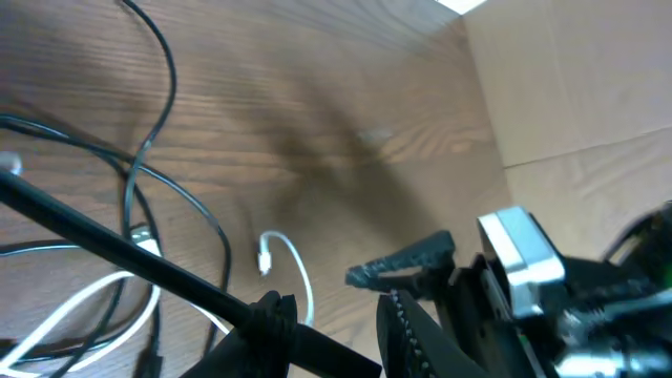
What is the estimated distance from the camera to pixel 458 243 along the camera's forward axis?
1.985 feet

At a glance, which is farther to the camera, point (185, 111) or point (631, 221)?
point (631, 221)

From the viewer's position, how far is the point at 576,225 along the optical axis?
77.4 centimetres

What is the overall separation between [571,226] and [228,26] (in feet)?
2.69

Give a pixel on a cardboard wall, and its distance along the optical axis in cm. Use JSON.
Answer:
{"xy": [567, 84], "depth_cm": 74.6}

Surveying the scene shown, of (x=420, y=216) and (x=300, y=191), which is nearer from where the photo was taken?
(x=300, y=191)

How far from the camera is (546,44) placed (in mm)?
761

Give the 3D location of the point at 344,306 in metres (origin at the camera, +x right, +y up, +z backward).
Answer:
(0.007, -0.132, -0.386)

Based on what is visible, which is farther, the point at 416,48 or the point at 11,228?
the point at 416,48

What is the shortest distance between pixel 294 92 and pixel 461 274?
0.895 ft

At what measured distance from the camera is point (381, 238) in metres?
0.46

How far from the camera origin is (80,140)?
0.790 ft

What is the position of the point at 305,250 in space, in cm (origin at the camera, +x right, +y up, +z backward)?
(-3.6, -6.5, -36.3)

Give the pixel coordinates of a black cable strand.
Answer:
[127,247]

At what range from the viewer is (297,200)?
0.37 m

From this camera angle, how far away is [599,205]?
2.429ft

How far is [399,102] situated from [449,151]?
164 millimetres

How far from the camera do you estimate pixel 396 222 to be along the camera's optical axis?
48.8 centimetres

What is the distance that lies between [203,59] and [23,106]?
0.15 m
